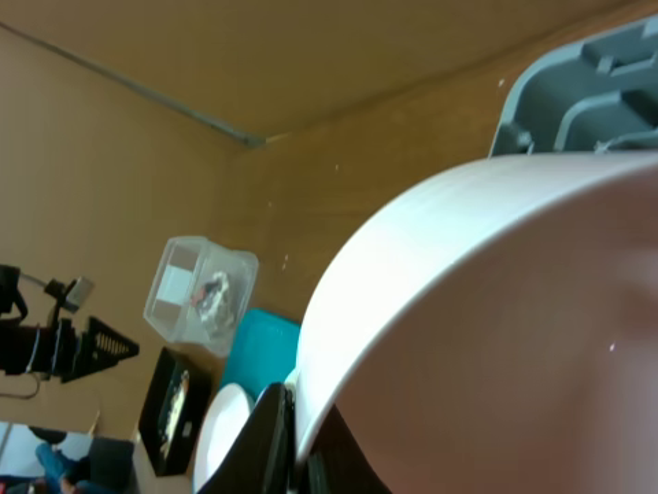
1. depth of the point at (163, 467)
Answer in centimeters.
75.4 cm
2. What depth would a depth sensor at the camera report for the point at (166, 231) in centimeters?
108.3 cm
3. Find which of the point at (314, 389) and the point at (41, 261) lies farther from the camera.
the point at (41, 261)
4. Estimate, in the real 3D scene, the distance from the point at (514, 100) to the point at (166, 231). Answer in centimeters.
96.4 cm
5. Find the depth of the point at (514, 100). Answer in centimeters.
27.1 cm
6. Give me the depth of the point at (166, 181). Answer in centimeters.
107.6 cm
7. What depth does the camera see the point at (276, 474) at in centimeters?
6.1 cm
